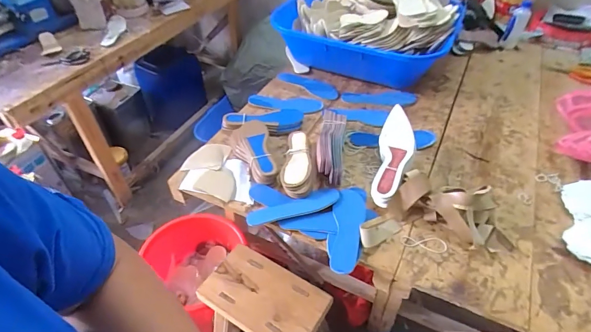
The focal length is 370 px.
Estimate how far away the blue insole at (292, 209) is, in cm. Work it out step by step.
Edge pixels: (246, 222), (340, 194)
True size ≈ 22.9 cm
Size in the image = √((340 − 246)² + (222 − 194)²) = 98 px
Distance = focal length × true size / size in the image = 370 × 22.9 / 98 = 86.5 cm
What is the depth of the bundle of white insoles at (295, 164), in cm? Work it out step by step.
Edge pixels: (294, 131), (296, 198)
True size ≈ 17.3 cm
Size in the image = √((296 − 294)² + (198 − 131)²) = 67 px
Distance = focal length × true size / size in the image = 370 × 17.3 / 67 = 95.5 cm
